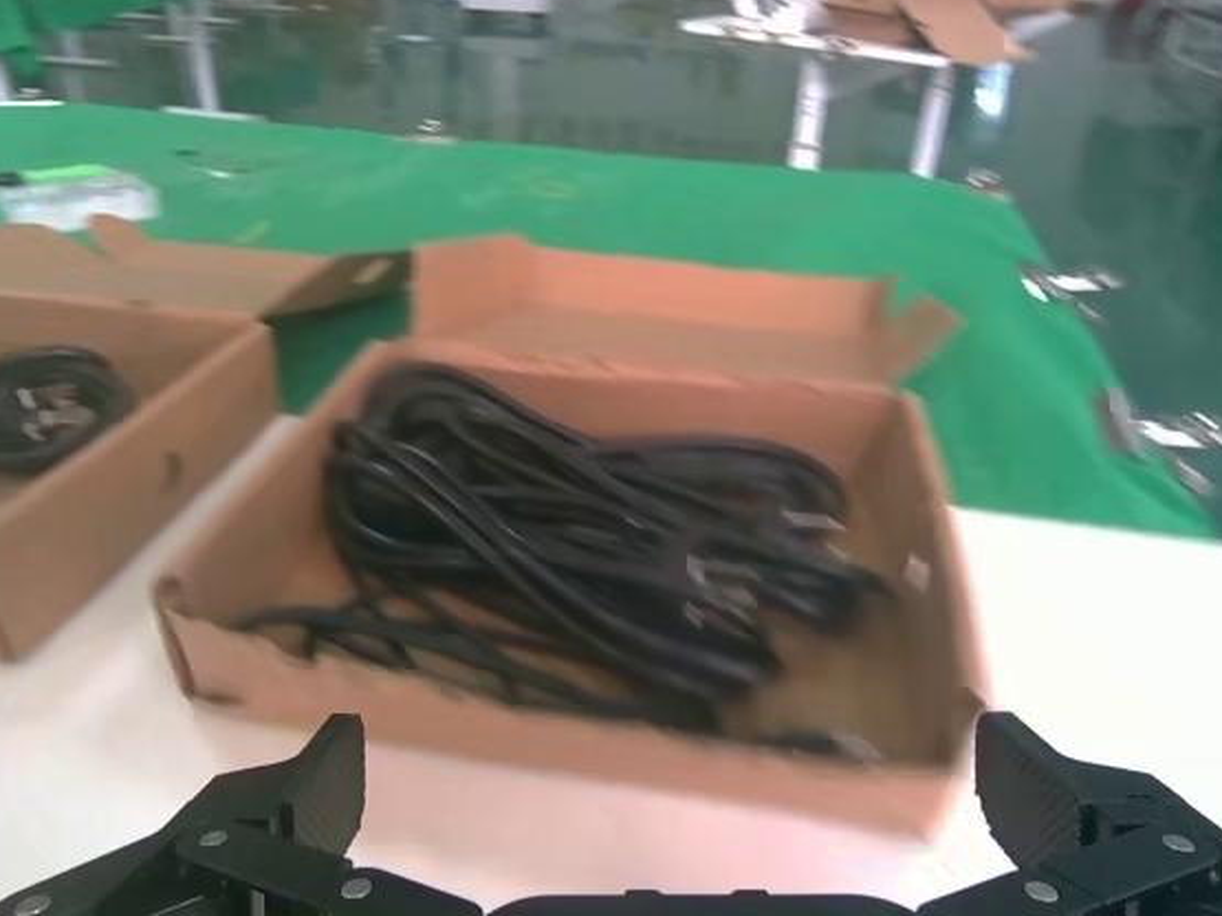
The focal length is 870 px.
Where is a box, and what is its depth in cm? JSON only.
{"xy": [619, 344], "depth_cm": 52.4}
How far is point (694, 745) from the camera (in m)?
0.24
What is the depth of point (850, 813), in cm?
24.3
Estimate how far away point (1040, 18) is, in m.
1.75
